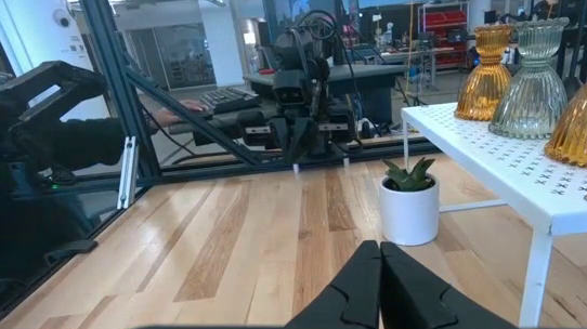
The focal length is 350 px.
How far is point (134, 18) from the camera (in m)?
3.955
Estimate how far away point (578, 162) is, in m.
0.228
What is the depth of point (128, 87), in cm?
65.4
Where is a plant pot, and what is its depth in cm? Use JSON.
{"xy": [408, 209], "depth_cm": 41.9}
